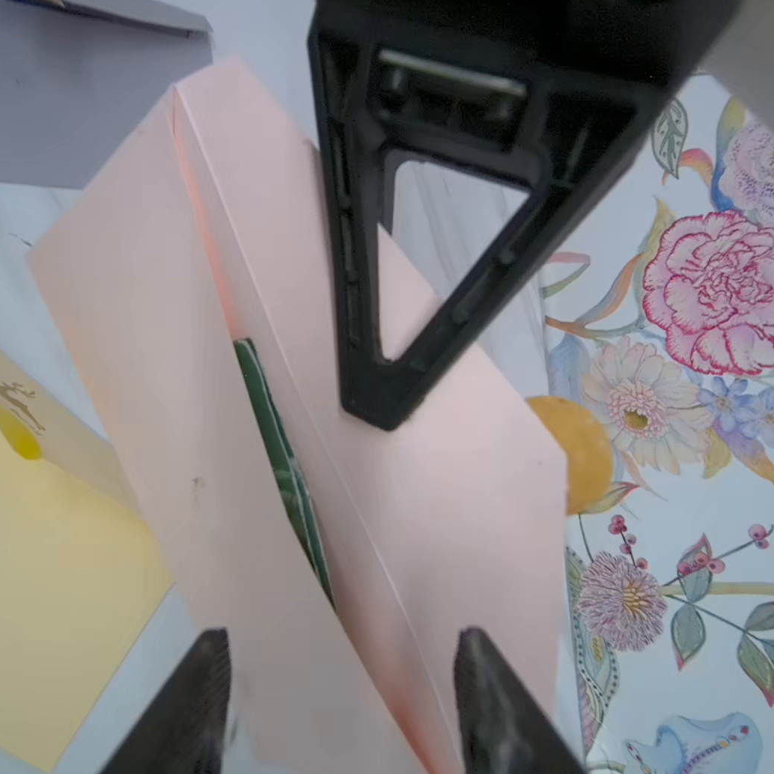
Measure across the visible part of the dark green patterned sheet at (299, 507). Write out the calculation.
Actual size ~ 7.1 cm
Endpoints: (243, 337), (331, 603)
Apparent size = sqrt((331 - 243)**2 + (603 - 337)**2) = 280 px
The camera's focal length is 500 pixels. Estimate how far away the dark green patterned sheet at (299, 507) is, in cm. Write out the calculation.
Distance = focal length * actual size / apparent size = 500 * 7.1 / 280 = 12.7 cm
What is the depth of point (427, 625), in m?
0.128
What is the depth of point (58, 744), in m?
0.215
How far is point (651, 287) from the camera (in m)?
0.538
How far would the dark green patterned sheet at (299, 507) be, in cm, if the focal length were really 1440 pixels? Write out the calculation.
Distance = focal length * actual size / apparent size = 1440 * 7.1 / 280 = 36.5 cm
